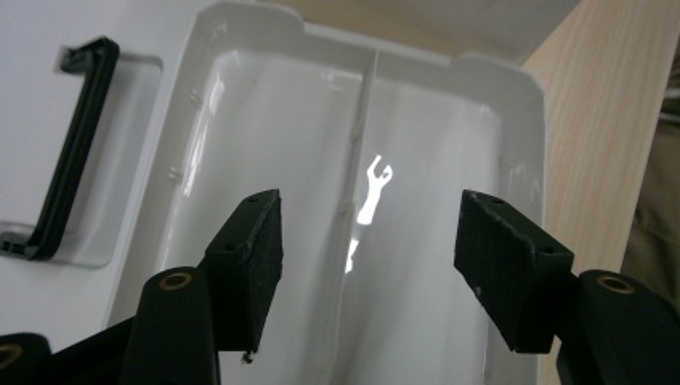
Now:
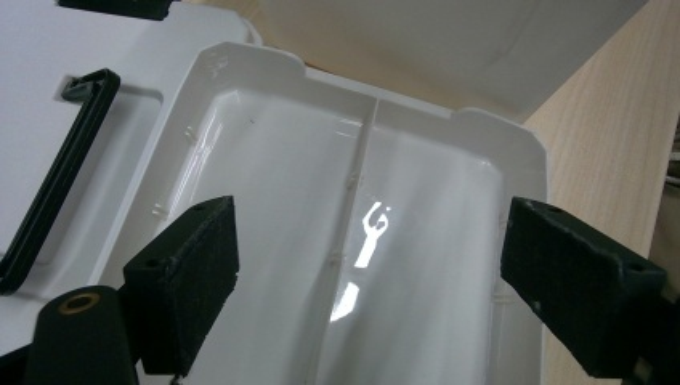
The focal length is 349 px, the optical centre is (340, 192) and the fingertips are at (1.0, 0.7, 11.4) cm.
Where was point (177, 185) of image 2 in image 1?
[188, 148]
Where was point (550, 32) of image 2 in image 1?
out of view
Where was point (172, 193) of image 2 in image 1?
[184, 156]
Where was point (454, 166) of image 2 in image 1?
[454, 114]
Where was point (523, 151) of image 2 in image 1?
[521, 95]
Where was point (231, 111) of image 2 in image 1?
[232, 72]
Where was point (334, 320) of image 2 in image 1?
[349, 271]
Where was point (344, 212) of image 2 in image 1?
[351, 164]
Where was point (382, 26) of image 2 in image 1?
out of view
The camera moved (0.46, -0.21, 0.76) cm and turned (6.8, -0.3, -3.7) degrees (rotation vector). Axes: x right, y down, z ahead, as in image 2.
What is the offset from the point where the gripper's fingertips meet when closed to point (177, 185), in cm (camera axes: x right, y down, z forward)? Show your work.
Match in image 1: (188, 148)
Lens distortion: small
Without the rotation = (188, 148) rotated by (-6.8, 0.3, 3.7) degrees = (193, 180)
Shift in x = 193 - 177 = 16 px
Pixels from centre = 193 - 340 = -147 px
Depth = (focal length × move right - pixels from centre × move ahead) / shift = (349 × 0.46 - (-147) × 0.76) / 16 = (160.54 - (-111.72)) / 16 = 272.26 / 16 = 17.0 cm
Right of the camera = (x - centre x) × depth / focal length = (177 - 340) × 17.0 / 349 = -7.9 cm
Down from the camera = (y - centre y) × depth / focal length = (185 - 192) × 17.0 / 349 = -0.3 cm
From the fingertips = (right, down, depth) - fingertips = (-7.9, -0.3, 17.0) - (1.0, 0.7, 11.4) = (-8.9, -1.0, 5.6) cm
Is that point where the fingertips would close? no
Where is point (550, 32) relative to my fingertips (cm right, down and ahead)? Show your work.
Match in image 1: out of view, so can't triangulate
Depth by eye ≈ 12.2 cm
Right of the camera = (x - centre x) × depth / focal length = (550 - 340) × 12.2 / 349 = 7.3 cm
Down from the camera = (y - centre y) × depth / focal length = (32 - 192) × 12.2 / 349 = -5.6 cm
From the fingertips = (right, down, depth) - fingertips = (7.3, -5.6, 12.2) - (1.0, 0.7, 11.4) = (6.3, -6.3, 0.8) cm
Is that point where the fingertips would close? no
